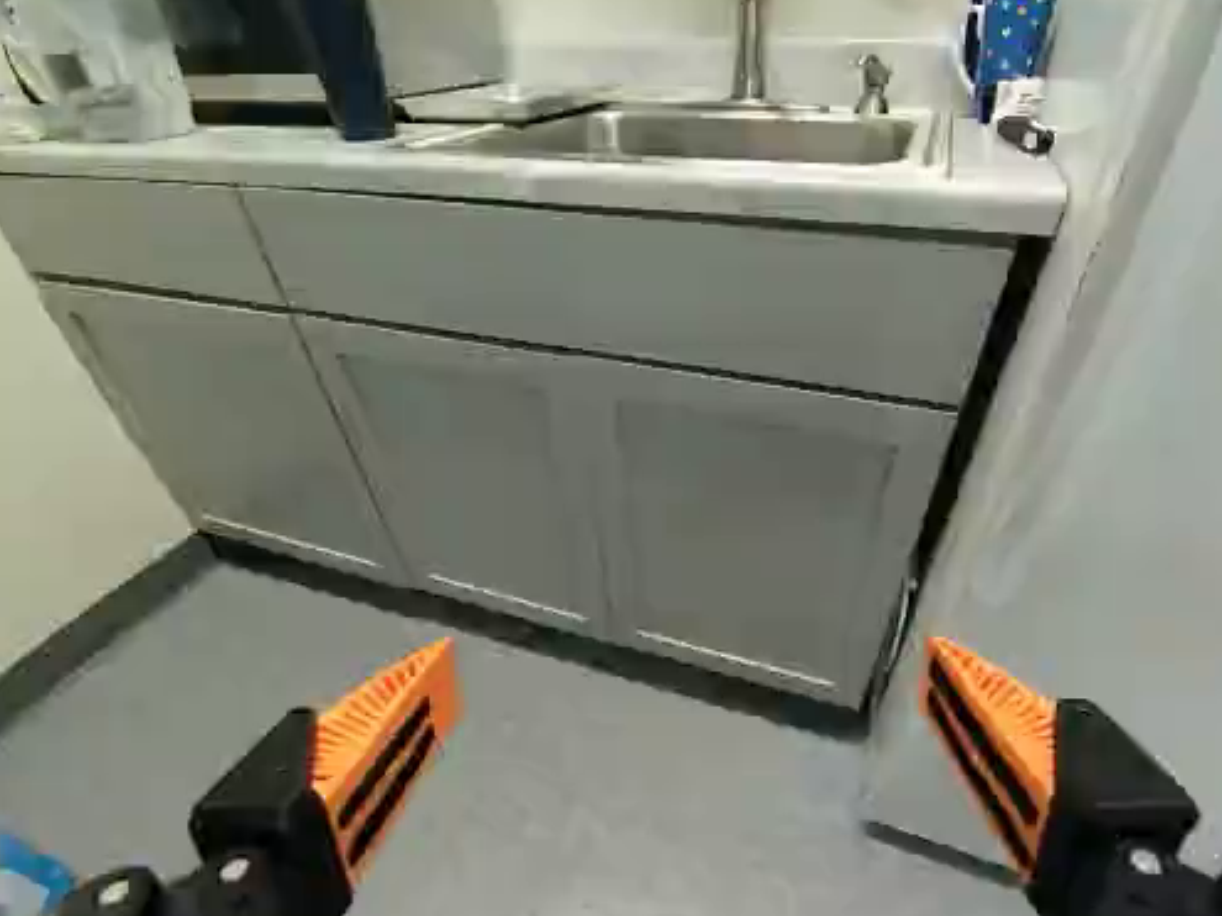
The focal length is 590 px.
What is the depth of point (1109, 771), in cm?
11.3
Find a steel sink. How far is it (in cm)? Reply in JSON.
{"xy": [724, 139], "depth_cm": 94.2}
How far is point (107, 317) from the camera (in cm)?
98.8
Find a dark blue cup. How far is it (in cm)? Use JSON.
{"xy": [351, 60], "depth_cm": 68.6}
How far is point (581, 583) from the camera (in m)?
1.033
